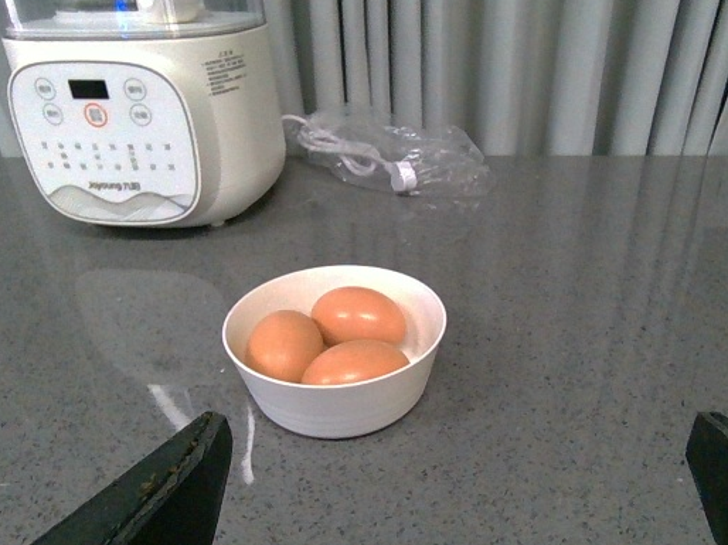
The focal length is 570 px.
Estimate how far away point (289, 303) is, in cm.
33.3
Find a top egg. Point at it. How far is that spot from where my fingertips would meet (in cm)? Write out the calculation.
Where the fingertips would meet: at (448, 428), depth ≈ 10.0 cm
Top egg: at (353, 312), depth ≈ 31.5 cm
Forward = object depth - fingertip depth = 31.5 - 10.0 = 21.5 cm
Right of the fingertips ≈ -3.6 cm
Down from the fingertips ≈ -1.7 cm
Straight-line distance = √(forward² + right² + down²) = √(21.5² + (-3.6)² + (-1.7)²) = 21.9 cm
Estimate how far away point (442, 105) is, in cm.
69.0
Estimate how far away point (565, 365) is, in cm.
33.7
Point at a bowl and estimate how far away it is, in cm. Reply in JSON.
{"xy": [343, 411], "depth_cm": 26.5}
